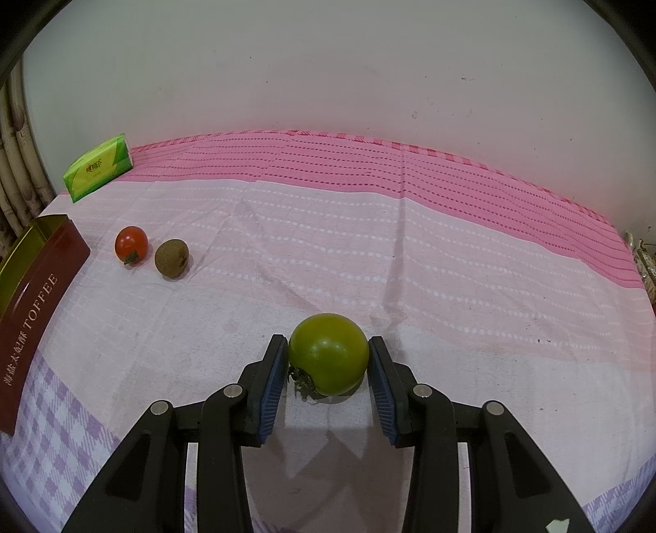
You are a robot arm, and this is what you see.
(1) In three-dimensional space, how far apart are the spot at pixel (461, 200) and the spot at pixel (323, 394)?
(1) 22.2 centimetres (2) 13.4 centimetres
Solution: 1
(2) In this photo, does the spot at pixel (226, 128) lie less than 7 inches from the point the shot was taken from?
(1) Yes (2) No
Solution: 2
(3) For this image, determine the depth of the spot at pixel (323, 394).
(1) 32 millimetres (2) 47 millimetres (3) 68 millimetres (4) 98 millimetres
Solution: 4
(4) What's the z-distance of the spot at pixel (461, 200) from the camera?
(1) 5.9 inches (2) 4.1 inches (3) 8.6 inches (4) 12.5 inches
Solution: 3
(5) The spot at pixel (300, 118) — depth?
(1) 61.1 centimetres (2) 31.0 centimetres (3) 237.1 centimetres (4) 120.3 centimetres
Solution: 2
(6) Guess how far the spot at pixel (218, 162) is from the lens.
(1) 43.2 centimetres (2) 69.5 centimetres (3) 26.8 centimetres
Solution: 3
